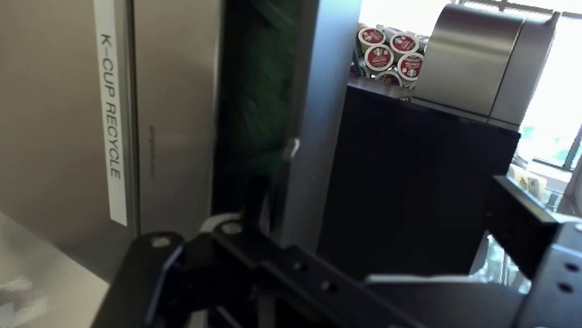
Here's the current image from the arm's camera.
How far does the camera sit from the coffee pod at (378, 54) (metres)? around 0.699 m
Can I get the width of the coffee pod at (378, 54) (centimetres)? around 4.9 cm
